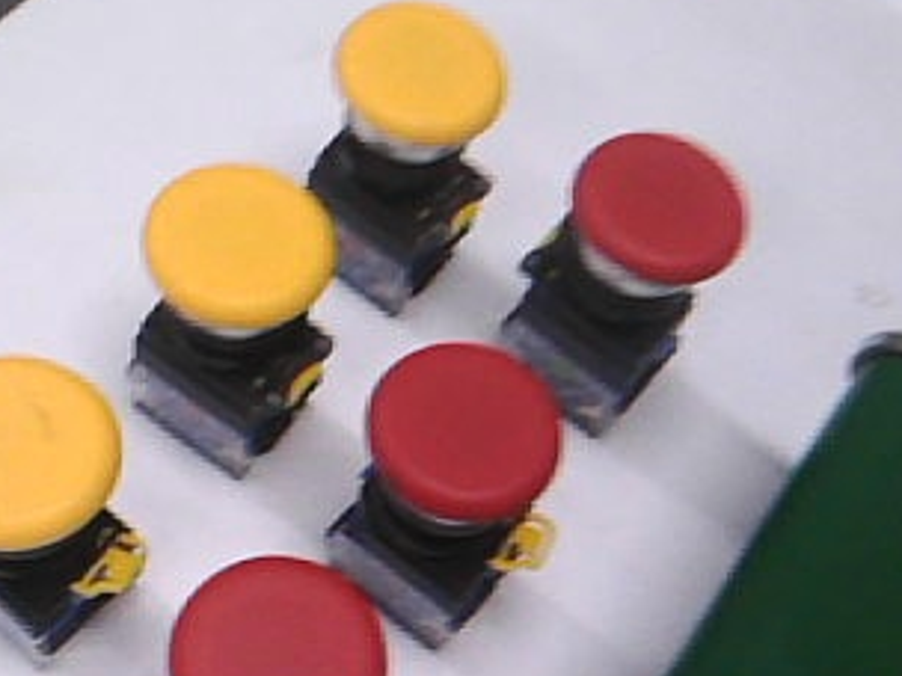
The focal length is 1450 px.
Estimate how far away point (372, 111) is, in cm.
30.7
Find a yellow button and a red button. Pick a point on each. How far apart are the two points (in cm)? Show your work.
Yellow button: pixel (10, 449), depth ≈ 26.0 cm
Red button: pixel (280, 656), depth ≈ 24.9 cm
Gap in the image plane ≈ 6.1 cm
Depth gap = 26.0 − 24.9 = 1.1 cm
Total distance = √(gap in the image plane² + depth gap²) = √(6.1² + 1.1²) = 6.2 cm
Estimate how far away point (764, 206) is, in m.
0.40
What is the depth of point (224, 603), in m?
0.25
